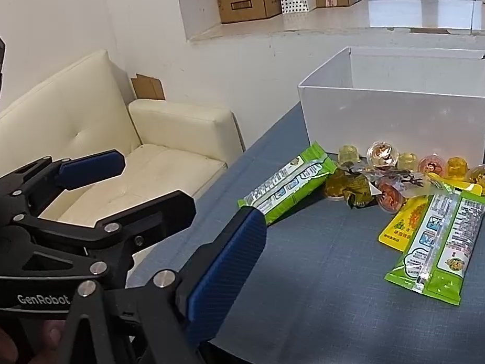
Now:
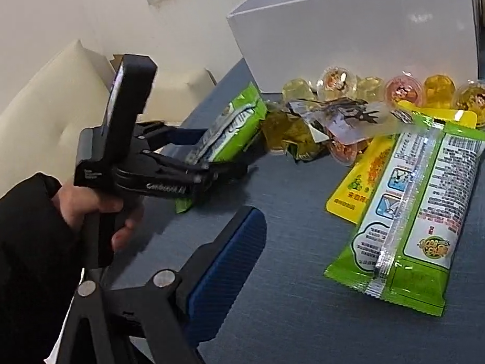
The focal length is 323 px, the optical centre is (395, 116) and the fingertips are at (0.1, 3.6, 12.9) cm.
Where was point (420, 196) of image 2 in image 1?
[447, 234]
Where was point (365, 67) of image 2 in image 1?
[401, 144]
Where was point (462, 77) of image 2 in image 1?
[473, 160]
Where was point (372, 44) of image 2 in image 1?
[411, 129]
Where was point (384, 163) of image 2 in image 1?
[421, 213]
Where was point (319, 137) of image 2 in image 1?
[374, 191]
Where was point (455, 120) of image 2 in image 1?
[468, 190]
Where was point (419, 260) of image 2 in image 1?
[446, 271]
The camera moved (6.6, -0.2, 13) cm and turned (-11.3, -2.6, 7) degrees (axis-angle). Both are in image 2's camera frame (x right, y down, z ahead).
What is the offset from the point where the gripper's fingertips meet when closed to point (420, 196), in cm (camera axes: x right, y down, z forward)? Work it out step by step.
Match in image 1: (447, 234)
Lens distortion: too large to triangulate
Estimated depth ~ 21.8 cm
Right of the camera = (x - centre x) * depth / focal length = (420 - 395) * 21.8 / 323 = 1.7 cm
Down from the camera = (y - centre y) * depth / focal length = (196 - 116) * 21.8 / 323 = 5.4 cm
Offset = (right, down, depth) - fingertips = (1.7, 5.4, 21.8) - (0.1, 3.6, 12.9) = (1.6, 1.8, 8.9) cm
If I closed now, would that point be between the fingertips? no
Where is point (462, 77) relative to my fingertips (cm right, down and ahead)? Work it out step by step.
Match in image 1: (473, 160)
Lens distortion: too large to triangulate
Estimated depth ~ 32.5 cm
Right of the camera ~ 6.9 cm
Down from the camera ~ -4.0 cm
Offset = (right, down, depth) - fingertips = (6.9, -4.0, 32.5) - (0.1, 3.6, 12.9) = (6.8, -7.6, 19.6) cm
If I closed now, would that point be between the fingertips? no
